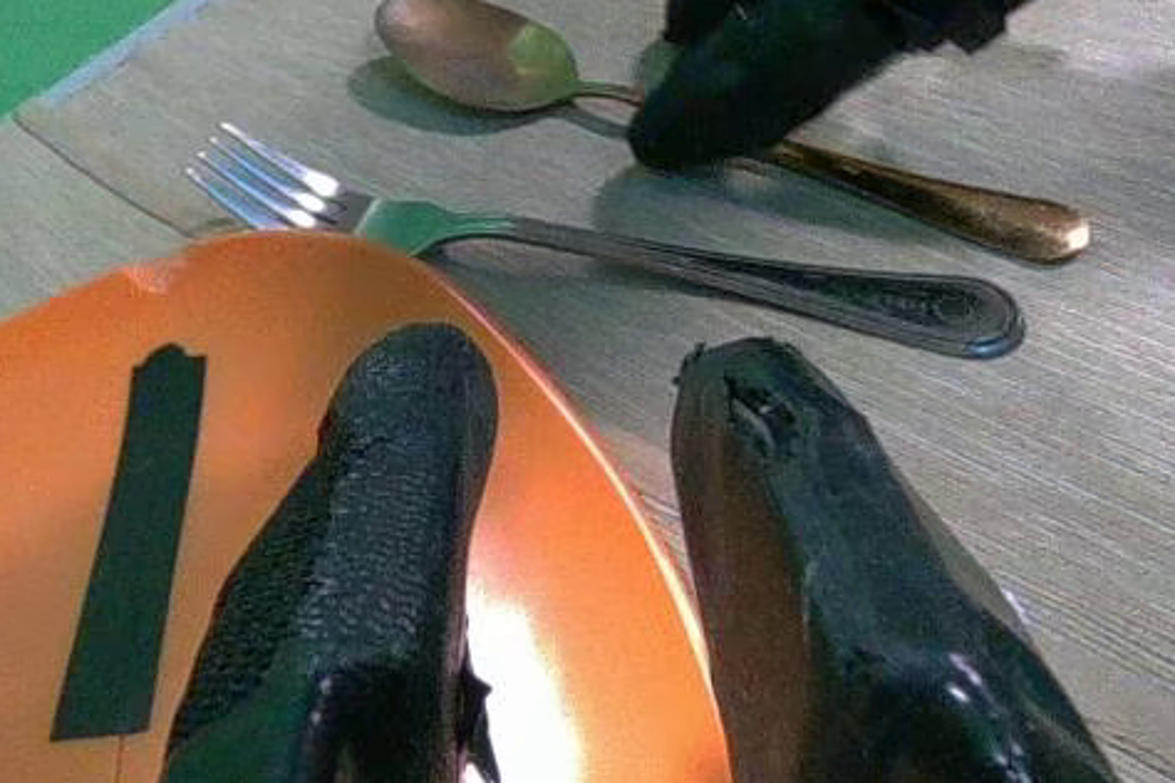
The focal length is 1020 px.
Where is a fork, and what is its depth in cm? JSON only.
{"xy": [950, 315], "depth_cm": 20.8}
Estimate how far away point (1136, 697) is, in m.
0.15
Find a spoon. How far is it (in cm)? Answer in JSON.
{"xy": [482, 55], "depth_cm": 28.0}
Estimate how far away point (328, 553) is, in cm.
6.6
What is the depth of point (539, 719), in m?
0.16
